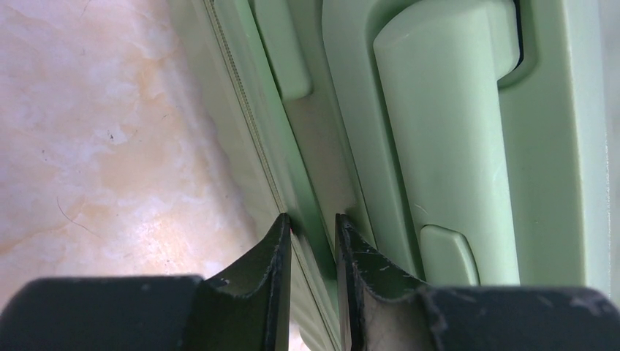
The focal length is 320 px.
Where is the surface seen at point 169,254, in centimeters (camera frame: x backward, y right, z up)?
(-26.9, -12.5, -6.8)

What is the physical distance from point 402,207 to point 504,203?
0.030m

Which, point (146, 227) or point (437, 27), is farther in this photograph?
point (146, 227)

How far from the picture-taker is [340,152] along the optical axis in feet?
0.390

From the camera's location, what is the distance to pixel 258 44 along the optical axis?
116 millimetres

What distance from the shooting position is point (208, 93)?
247 millimetres

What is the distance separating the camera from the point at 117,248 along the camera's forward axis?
24.8cm

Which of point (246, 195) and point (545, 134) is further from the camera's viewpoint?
point (246, 195)

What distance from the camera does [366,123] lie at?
10.1 cm

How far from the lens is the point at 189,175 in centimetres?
27.3

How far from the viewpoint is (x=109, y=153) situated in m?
0.239

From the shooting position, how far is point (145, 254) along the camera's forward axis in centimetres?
25.9

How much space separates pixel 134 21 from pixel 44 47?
61 millimetres

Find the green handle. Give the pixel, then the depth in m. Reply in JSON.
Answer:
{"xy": [439, 131], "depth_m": 0.087}

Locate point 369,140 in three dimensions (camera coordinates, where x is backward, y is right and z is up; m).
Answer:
(-0.103, 0.018, 0.012)

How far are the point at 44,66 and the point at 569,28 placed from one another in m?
0.287

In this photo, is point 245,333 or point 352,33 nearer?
point 245,333

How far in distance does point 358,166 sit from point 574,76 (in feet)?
0.221
